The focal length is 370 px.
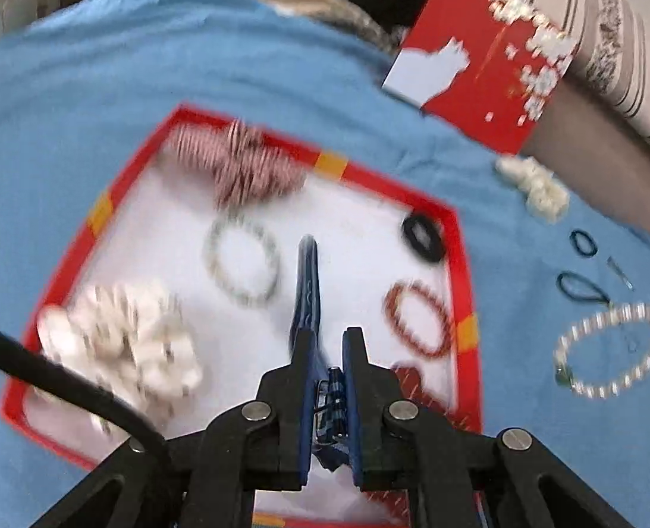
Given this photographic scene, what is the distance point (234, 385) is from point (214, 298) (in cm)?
5.4

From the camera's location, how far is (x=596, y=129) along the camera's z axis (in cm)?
51.0

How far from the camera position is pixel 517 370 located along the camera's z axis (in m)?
0.275

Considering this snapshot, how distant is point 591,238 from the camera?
0.451m

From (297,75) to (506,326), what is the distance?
36.8 centimetres

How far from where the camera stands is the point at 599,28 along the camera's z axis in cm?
39.6

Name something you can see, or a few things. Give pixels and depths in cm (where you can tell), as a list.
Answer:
- red-rimmed tray [458,262]: 29.1 cm
- pearl bracelet [606,351]
- red-white scrunchie [238,162]: 24.1 cm
- black hair tie [422,235]
- blue hair clip [306,286]: 23.7 cm
- white scrunchie [125,339]: 15.8 cm

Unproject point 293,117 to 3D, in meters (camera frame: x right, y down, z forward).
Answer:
(-0.033, -0.151, 0.357)

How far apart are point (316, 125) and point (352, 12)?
31.3cm

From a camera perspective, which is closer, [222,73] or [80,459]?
[80,459]

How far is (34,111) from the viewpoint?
0.241 m

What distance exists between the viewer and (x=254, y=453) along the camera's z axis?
0.235 feet

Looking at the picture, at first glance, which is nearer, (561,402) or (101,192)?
(101,192)

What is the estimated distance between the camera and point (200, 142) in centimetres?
23.6

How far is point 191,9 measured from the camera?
412 mm

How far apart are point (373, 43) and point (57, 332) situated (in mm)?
589

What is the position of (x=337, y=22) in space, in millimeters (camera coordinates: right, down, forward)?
(19, -397, 510)

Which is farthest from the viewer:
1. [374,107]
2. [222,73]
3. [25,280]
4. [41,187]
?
[374,107]
